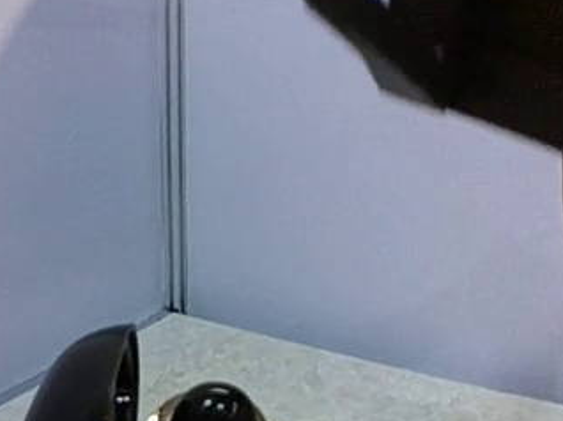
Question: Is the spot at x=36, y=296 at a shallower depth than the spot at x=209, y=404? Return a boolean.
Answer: False

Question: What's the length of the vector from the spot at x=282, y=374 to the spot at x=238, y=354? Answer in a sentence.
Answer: Measured point to point, the spot at x=282, y=374 and the spot at x=238, y=354 are 0.082 meters apart.

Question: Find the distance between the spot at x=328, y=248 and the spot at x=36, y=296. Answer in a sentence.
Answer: The spot at x=328, y=248 and the spot at x=36, y=296 are 0.449 meters apart.

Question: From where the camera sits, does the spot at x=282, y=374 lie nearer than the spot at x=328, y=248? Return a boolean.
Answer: True

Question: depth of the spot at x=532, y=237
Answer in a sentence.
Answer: The z-distance from the camera to the spot at x=532, y=237 is 0.803 meters.

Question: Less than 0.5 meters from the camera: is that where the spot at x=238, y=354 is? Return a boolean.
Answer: False

